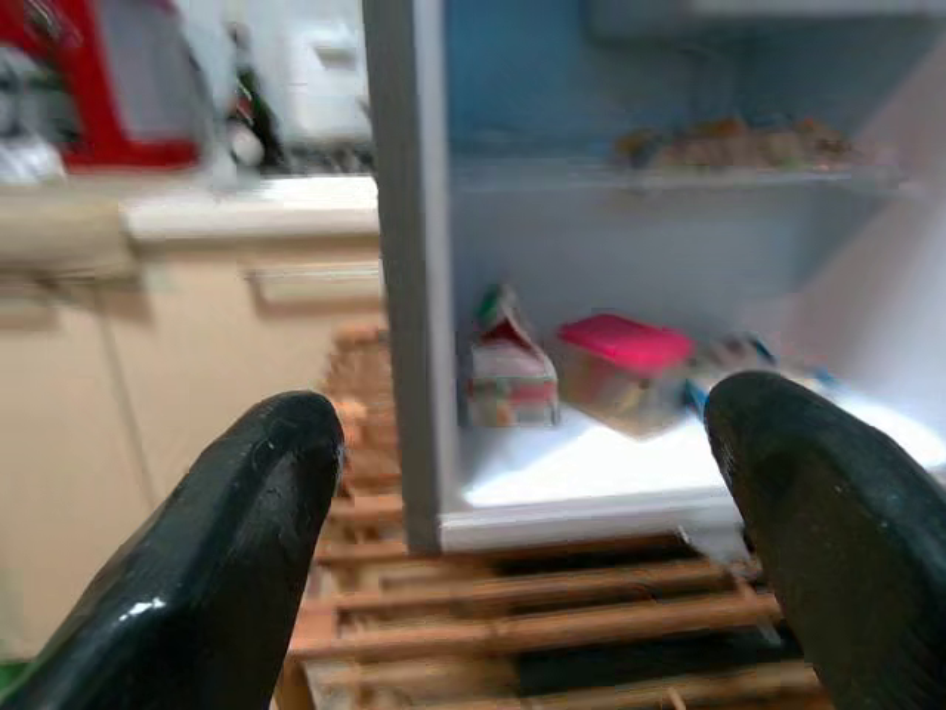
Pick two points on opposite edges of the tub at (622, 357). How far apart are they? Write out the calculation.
Actual span: about 9.0 cm
Edge pixels: (610, 425), (629, 319)
Span in the image = sqrt((629 - 610)^2 + (425 - 319)^2) = 108 px
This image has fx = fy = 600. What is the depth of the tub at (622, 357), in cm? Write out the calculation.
Distance from the camera = focal length * actual span / span in the image = 600 * 9.0 / 108 = 50.0 cm
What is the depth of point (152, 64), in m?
0.937
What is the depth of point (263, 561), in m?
0.069
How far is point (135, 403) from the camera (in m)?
0.813
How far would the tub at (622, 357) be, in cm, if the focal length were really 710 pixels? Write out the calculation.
Distance from the camera = focal length * actual span / span in the image = 710 * 9.0 / 108 = 59.2 cm
